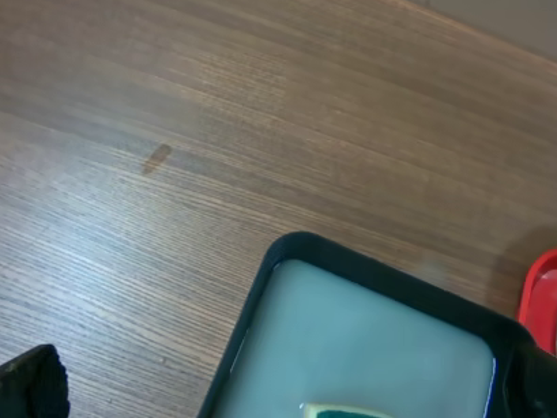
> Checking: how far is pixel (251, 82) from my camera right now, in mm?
The camera is 373 millimetres from pixel (251, 82).
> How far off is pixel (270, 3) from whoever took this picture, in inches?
It's 16.0 inches away.
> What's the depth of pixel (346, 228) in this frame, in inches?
Close to 13.2 inches.
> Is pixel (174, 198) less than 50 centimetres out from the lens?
Yes
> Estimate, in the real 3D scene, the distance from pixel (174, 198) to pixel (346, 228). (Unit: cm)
It's about 13.0 centimetres.
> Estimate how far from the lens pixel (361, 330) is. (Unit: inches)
Its depth is about 12.0 inches.
